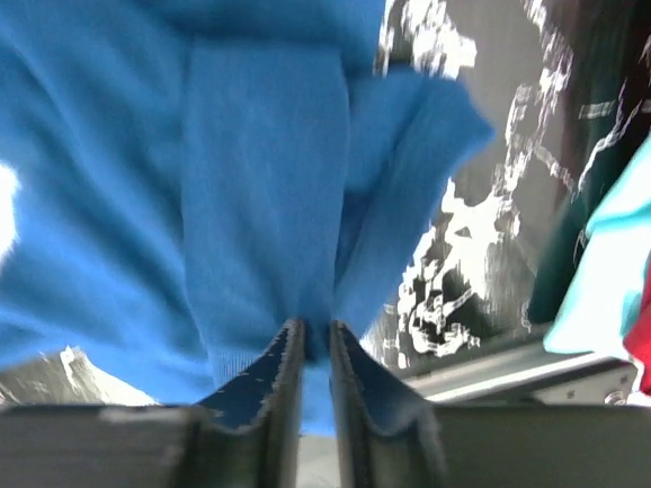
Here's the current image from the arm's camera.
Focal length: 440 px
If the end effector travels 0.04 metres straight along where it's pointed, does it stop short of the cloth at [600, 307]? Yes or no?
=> yes
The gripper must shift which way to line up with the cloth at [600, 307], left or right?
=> The cloth at [600, 307] lies to the gripper's right.
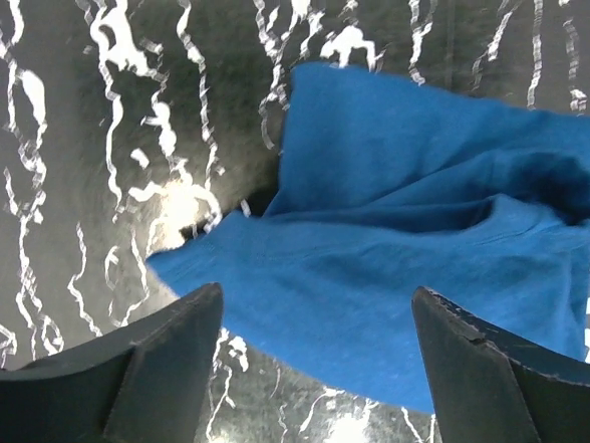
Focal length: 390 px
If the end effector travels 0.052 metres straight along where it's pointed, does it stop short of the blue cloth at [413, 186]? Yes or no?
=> yes
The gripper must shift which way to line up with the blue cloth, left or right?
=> The blue cloth lies to the gripper's right.
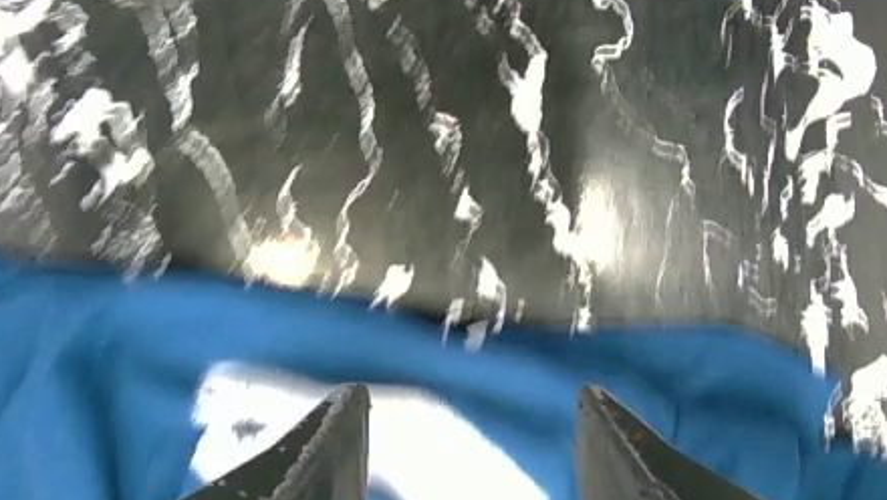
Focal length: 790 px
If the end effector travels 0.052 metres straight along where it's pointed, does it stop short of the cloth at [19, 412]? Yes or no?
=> yes
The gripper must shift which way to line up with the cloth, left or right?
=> The cloth lies to the gripper's left.
